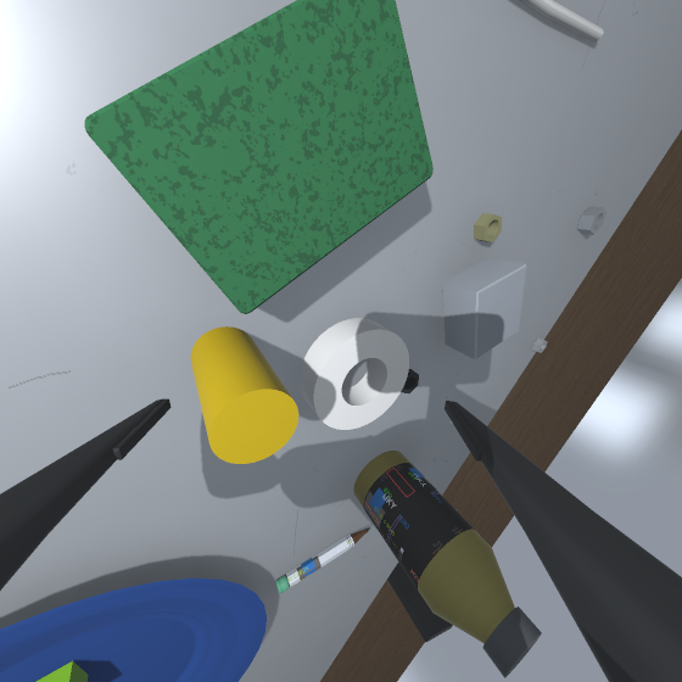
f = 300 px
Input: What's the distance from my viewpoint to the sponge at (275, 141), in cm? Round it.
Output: 9 centimetres.
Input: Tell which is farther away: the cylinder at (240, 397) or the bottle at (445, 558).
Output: The bottle.
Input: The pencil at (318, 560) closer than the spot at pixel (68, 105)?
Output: No.
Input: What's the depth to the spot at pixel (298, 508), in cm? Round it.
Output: 22 centimetres.
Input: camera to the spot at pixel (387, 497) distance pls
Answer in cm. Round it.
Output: 22 centimetres.
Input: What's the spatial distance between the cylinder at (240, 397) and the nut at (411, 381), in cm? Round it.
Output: 15 centimetres.
